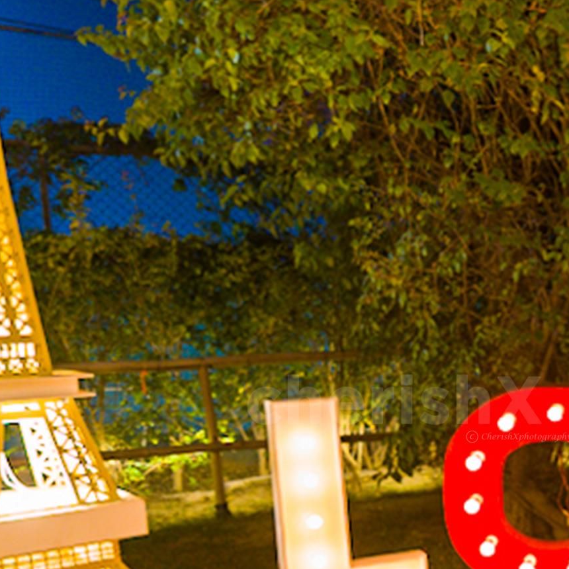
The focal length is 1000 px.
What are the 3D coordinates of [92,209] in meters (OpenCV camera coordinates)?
(-1.61, -0.61, 8.95)

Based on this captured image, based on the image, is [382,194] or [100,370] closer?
[382,194]

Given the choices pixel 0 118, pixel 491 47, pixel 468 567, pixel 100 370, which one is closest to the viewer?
pixel 491 47

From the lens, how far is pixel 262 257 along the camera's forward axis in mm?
9143

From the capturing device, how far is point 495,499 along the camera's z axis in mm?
5737

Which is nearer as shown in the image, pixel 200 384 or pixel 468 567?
pixel 468 567

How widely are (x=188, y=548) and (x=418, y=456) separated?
2045 millimetres

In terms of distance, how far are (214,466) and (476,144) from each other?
4170 millimetres

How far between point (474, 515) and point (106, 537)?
222 centimetres

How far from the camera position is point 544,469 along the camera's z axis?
6974 mm

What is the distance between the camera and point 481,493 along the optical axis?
5708 mm

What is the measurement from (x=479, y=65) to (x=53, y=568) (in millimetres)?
3596

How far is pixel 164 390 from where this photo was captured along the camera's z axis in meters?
9.45

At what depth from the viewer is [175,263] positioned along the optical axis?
29.2 ft

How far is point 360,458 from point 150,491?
2.16m

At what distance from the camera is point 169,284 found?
898 cm

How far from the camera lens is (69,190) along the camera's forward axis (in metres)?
9.03

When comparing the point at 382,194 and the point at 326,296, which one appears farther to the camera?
the point at 326,296

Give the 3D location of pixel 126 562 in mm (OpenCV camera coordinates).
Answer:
(-1260, 2222, 7946)

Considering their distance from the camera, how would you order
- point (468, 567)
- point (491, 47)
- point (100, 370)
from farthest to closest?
point (100, 370)
point (468, 567)
point (491, 47)

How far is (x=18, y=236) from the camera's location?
16.0 ft

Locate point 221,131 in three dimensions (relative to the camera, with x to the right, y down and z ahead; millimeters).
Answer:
(-396, -995, 6944)

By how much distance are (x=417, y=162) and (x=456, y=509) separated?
92.0 inches
